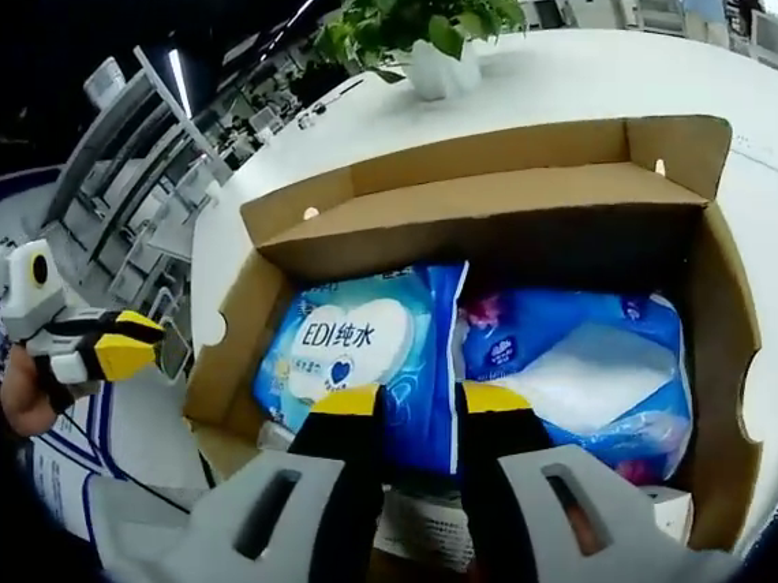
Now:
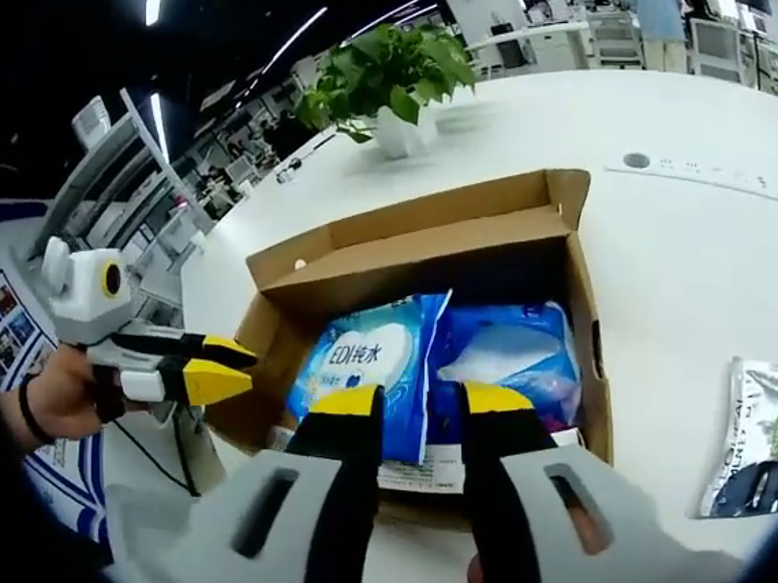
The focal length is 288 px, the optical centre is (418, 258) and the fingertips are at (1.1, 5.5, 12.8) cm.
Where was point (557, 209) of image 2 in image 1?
[653, 168]
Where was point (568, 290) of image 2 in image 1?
[692, 284]
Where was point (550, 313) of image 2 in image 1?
[663, 314]
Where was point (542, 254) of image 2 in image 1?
[651, 227]
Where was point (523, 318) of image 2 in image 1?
[624, 318]
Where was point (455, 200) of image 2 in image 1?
[512, 142]
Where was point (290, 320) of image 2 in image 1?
[292, 284]
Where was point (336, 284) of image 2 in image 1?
[350, 243]
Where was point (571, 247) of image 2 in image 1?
[712, 224]
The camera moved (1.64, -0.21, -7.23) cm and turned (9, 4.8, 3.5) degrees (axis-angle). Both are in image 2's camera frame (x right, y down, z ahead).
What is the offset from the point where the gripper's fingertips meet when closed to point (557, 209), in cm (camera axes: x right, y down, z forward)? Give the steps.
Same point in image 1: (653, 168)
Lens distortion: too large to triangulate
Depth: about 23.1 cm
Right of the camera: about 12.2 cm
Down from the camera: about -4.3 cm
Offset = (right, down, depth) - fingertips = (12.2, -4.3, 23.1) - (1.1, 5.5, 12.8) = (11.1, -9.8, 10.3) cm
Would closing now pinch that exact spot? no
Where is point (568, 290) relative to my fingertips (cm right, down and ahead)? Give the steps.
Same point in image 1: (692, 284)
Lens distortion: too large to triangulate
Depth: about 15.9 cm
Right of the camera: about 9.2 cm
Down from the camera: about 1.9 cm
Offset = (right, down, depth) - fingertips = (9.2, 1.9, 15.9) - (1.1, 5.5, 12.8) = (8.1, -3.6, 3.1) cm
Would closing now pinch that exact spot? no
